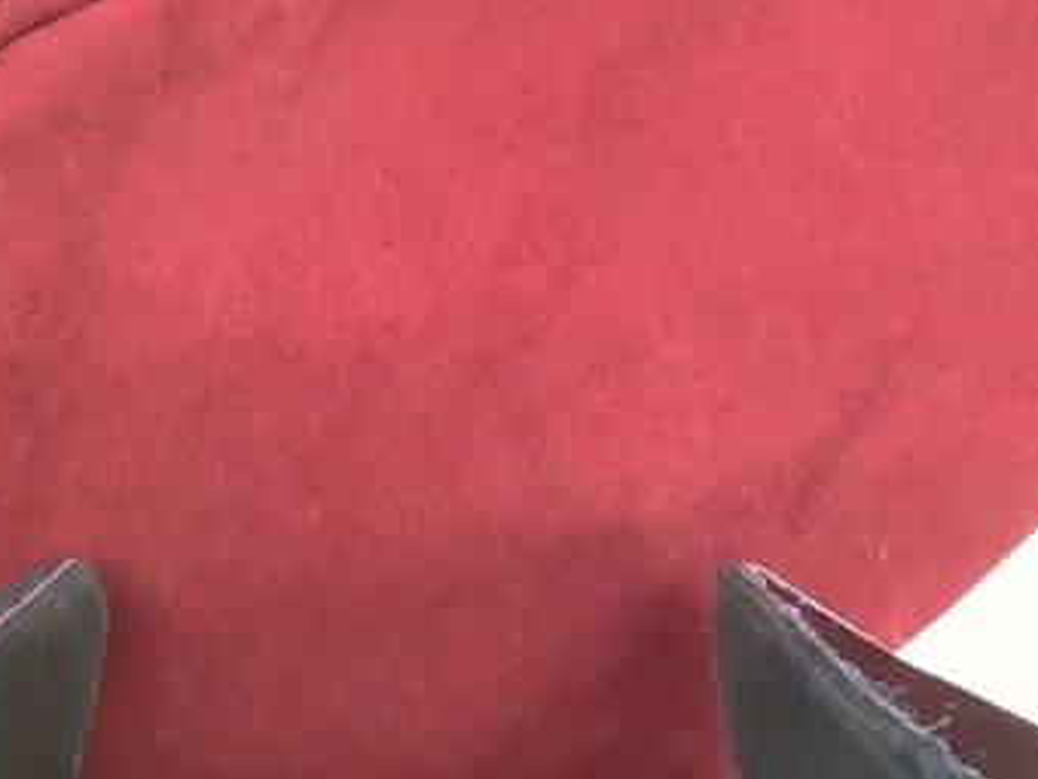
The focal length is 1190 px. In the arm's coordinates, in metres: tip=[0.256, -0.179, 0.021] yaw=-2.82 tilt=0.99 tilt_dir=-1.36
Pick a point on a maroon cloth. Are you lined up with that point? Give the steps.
Maroon cloth: at (392, 157)
Spot straight below the gripper: (390, 591)
Offset right in the image ≈ -0.001 m
Offset up in the image ≈ 0.060 m
Image right, in the arm's axes = (cos(yaw), sin(yaw)) = (cos(-2.82), sin(-2.82)) = (-0.949, -0.316)
Image up, in the arm's axes = (-sin(yaw), cos(yaw)) = (0.316, -0.949)
Move = offset right × image right + offset up × image up = -0.001 × (-0.949, -0.316) + 0.060 × (0.316, -0.949) = (0.020, -0.057) m
Target = tip + move = (0.256, -0.179) + (0.020, -0.057) = (0.276, -0.236) m
Length of the move = √(0.020² + (-0.057)²) = 0.060 m
Lined up (within 0.02 m)? 0.060 ≥ 0.02, so no
